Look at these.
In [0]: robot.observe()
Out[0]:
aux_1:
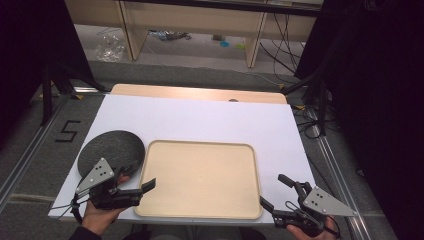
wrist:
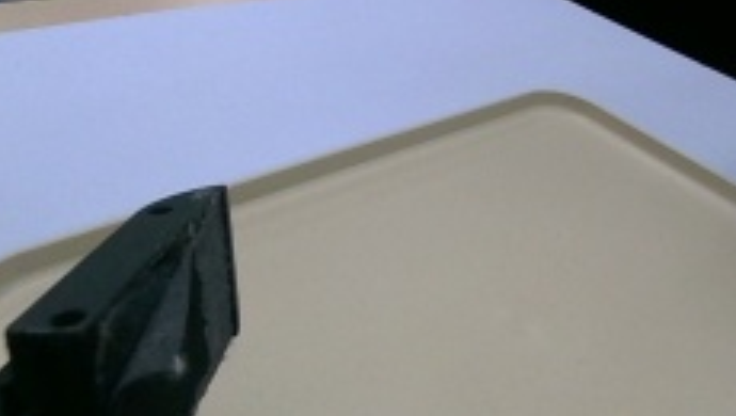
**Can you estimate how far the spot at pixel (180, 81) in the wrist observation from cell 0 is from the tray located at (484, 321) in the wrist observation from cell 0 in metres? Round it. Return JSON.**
{"result_m": 0.25}

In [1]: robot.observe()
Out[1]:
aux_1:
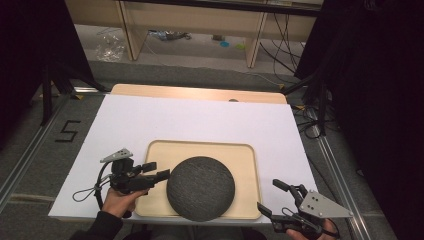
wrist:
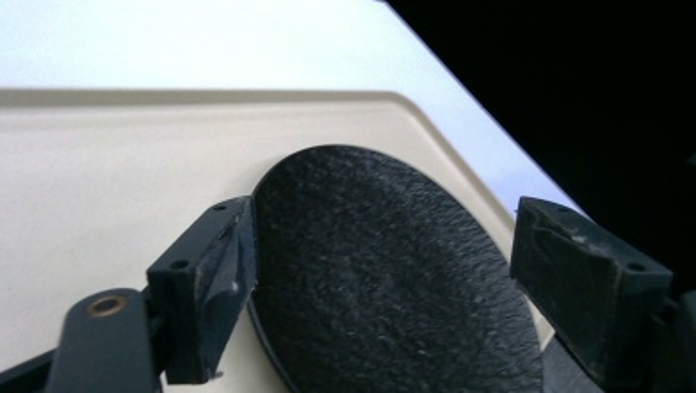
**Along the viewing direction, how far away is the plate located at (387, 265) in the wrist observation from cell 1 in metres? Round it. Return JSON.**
{"result_m": 0.25}

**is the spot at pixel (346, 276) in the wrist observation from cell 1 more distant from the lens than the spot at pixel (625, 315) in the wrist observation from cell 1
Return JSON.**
{"result": true}

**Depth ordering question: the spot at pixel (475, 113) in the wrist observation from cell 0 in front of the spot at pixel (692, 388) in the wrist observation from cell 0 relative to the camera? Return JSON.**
{"result": false}

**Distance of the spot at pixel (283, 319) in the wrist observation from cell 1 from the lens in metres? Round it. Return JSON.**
{"result_m": 0.18}

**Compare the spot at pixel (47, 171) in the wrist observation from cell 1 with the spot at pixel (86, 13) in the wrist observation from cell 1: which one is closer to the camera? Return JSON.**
{"result": "spot at pixel (47, 171) in the wrist observation from cell 1"}

